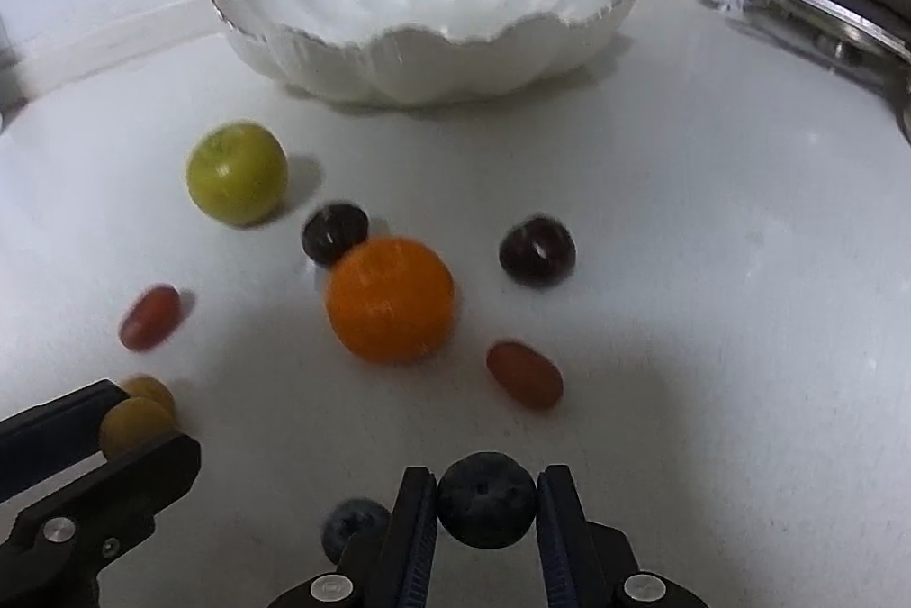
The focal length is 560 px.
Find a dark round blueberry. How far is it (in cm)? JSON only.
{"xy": [485, 493], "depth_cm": 11.5}
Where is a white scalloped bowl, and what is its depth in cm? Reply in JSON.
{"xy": [435, 13], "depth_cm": 39.6}
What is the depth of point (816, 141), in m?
0.31
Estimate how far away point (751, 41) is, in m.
0.41
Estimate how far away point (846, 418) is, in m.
0.18
